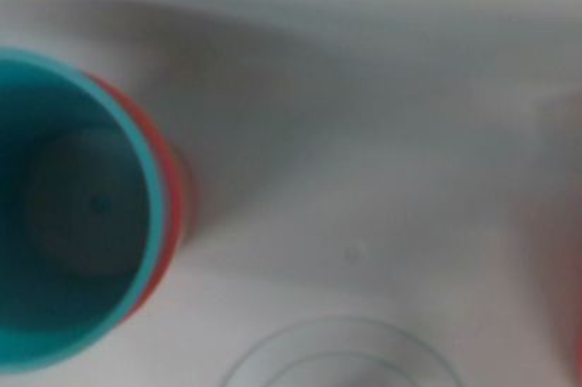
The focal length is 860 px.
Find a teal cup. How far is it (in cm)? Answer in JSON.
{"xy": [26, 184], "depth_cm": 16.2}
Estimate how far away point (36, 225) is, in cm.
16.5
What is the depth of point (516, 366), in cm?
18.7
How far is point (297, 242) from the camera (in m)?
0.182
